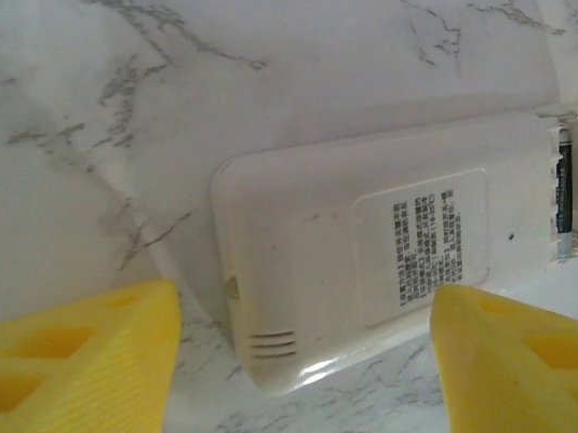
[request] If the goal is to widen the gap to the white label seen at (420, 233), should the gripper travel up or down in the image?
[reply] Down
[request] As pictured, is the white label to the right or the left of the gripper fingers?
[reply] Right
